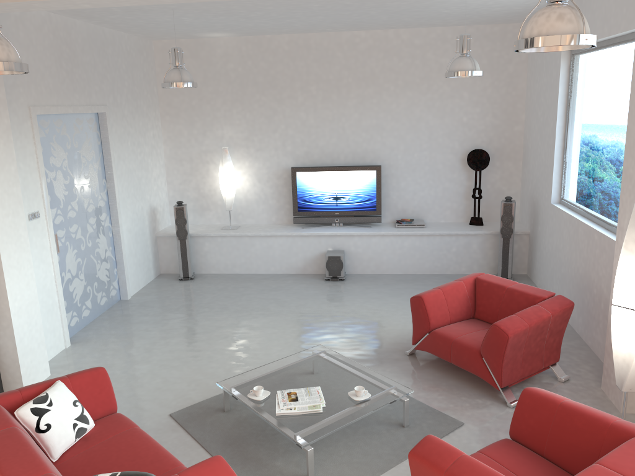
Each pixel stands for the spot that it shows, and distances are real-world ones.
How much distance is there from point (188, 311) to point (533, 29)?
5.39m

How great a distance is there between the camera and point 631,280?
371 cm

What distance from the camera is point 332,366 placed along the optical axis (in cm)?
471

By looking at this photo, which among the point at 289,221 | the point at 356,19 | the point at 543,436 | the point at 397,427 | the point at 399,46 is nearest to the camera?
the point at 543,436

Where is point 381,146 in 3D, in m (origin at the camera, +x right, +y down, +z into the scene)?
(0.97, -1.39, 8.33)

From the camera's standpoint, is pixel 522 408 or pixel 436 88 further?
pixel 436 88

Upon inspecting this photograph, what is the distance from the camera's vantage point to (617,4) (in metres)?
4.88

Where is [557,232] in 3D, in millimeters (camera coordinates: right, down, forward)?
(2864, -63, 6571)

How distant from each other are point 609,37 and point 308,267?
484 centimetres

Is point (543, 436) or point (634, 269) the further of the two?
point (634, 269)

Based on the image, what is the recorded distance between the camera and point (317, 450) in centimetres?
403

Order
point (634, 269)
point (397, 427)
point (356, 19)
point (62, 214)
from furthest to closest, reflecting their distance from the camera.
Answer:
point (356, 19) → point (62, 214) → point (397, 427) → point (634, 269)

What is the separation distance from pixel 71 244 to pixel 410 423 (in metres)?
4.25

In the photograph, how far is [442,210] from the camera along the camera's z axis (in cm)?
846

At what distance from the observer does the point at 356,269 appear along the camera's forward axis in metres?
8.21

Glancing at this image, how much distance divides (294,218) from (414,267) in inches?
77.6

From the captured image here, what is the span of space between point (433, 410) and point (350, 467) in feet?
3.30

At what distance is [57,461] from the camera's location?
3.43 metres

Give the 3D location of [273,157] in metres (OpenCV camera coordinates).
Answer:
(-0.69, -1.26, 8.54)

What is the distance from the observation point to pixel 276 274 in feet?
27.3

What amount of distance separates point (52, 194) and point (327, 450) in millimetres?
4005

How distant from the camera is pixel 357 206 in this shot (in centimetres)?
834

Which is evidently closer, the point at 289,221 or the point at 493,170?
the point at 493,170
